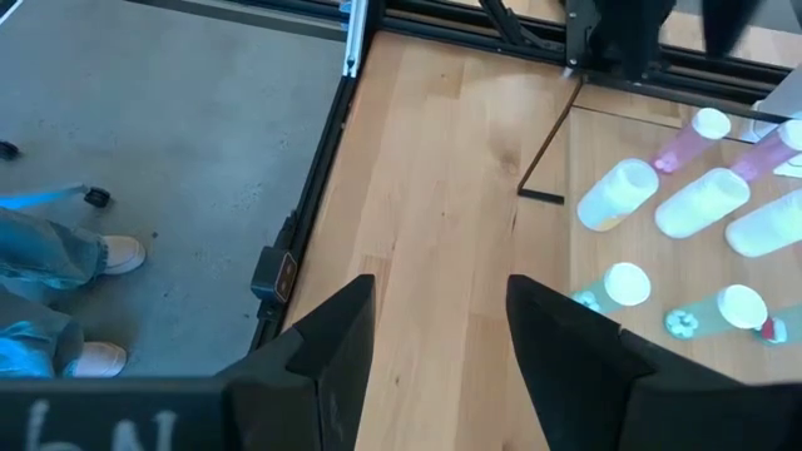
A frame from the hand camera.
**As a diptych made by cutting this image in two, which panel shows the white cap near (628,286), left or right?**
right

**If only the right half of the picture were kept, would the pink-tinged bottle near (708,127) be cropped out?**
no

